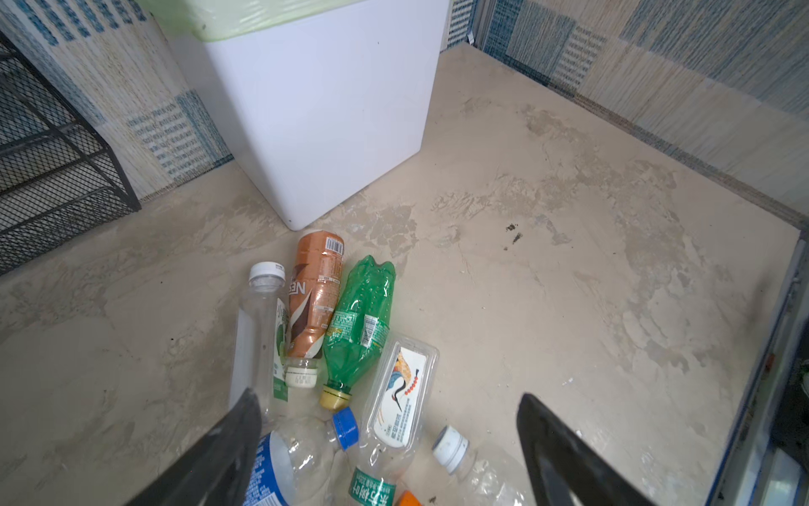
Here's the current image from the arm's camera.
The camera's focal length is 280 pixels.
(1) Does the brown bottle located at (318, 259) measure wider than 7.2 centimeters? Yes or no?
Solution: no
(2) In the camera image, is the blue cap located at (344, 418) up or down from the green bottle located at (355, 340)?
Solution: down
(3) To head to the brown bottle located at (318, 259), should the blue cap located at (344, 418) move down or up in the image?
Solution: up
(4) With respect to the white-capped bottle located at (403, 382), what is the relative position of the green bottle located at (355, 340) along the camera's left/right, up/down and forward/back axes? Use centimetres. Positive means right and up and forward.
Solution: (-5.0, 2.2, 4.8)
